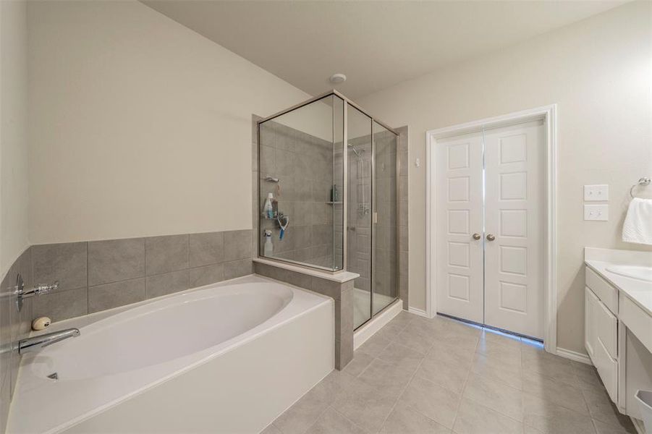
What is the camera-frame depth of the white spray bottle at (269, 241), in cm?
233.0
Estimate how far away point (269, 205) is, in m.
2.357
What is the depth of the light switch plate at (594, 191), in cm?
168.7
